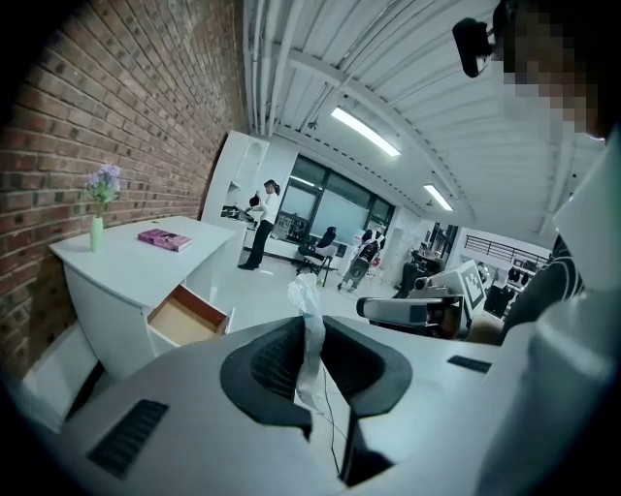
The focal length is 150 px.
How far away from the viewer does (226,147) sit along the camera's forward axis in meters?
1.601

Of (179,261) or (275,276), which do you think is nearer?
(179,261)

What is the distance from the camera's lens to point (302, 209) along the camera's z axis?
3.964 metres

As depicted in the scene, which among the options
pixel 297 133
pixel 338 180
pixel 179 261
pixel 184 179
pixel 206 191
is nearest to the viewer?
pixel 179 261

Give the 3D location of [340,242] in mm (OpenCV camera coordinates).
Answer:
(903, -101, 4485)

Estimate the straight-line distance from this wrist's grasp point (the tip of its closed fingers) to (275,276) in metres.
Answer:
2.669

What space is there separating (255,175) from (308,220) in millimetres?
2336

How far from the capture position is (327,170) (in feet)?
12.727

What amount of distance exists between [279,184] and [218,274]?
8.363 ft

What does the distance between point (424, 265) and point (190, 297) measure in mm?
2212

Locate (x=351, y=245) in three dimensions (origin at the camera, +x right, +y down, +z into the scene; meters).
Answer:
(1.171, -0.009, 4.120)

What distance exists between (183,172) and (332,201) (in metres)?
3.658

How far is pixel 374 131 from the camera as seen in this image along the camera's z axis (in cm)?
170.0

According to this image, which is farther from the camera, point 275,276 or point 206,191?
point 275,276

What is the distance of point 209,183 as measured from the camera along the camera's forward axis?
176.5 centimetres

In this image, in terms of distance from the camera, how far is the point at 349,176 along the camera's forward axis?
396.4 cm

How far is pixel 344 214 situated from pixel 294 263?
6.929 feet

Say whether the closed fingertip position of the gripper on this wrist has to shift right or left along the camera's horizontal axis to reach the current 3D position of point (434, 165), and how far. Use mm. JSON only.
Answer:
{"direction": "right", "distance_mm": 2216}

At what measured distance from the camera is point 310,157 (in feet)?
11.513

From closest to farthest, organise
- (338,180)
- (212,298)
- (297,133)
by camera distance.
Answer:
(212,298) < (297,133) < (338,180)

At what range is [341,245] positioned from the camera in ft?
14.628

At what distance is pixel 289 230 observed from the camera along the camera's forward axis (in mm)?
3974

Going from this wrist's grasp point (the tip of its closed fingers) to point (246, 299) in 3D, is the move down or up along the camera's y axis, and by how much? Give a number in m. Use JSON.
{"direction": "down", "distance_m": 0.619}

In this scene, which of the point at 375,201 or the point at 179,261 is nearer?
the point at 179,261

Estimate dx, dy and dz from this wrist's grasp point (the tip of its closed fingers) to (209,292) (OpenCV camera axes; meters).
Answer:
(-0.937, 0.370, 1.038)

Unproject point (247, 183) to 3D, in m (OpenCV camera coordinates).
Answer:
(-0.877, -0.870, 1.857)

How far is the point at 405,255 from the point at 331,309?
3745mm
